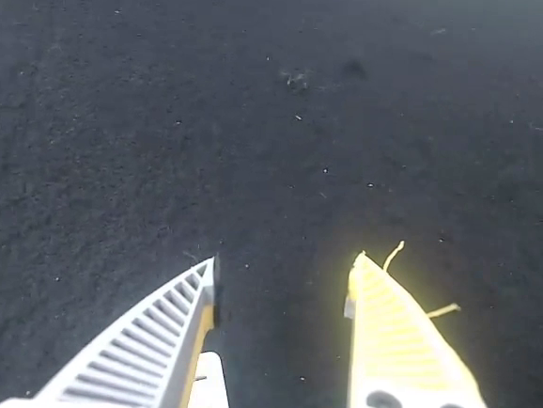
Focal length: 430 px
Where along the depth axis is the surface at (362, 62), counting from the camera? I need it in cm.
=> 30.7
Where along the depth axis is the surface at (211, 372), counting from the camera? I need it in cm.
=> 17.2
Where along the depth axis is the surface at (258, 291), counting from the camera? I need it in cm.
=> 19.6
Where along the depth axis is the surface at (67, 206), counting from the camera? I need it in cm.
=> 20.8
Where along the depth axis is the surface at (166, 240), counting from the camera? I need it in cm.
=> 20.4
